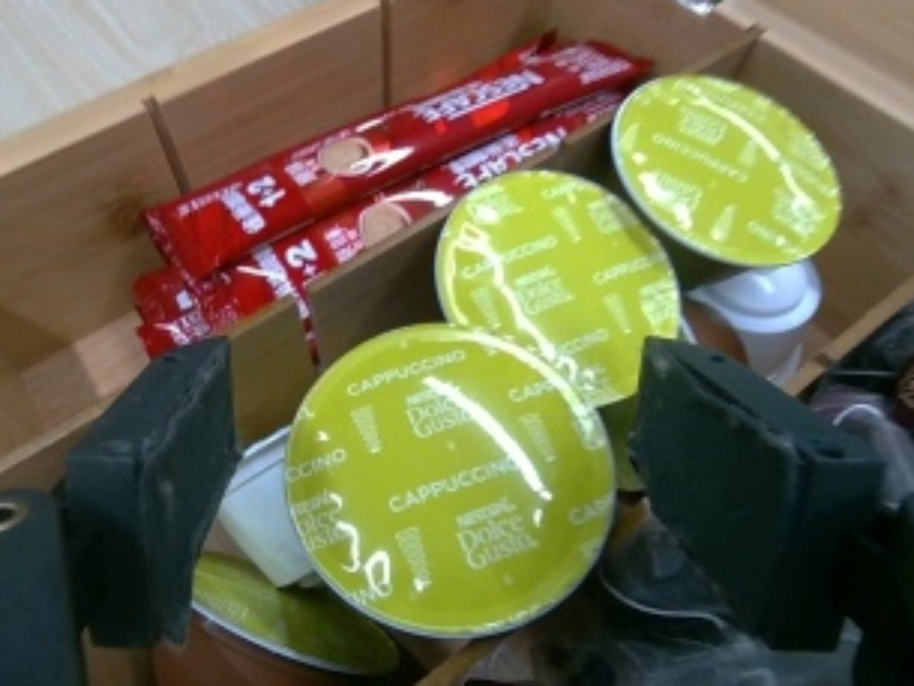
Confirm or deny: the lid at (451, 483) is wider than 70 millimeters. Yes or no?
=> no
